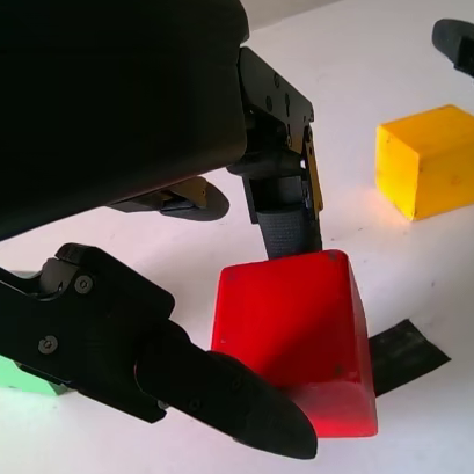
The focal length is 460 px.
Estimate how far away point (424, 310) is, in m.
0.222
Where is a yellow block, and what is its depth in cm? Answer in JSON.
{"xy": [437, 152], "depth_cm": 23.9}
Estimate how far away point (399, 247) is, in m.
0.254
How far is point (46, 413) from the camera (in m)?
0.218
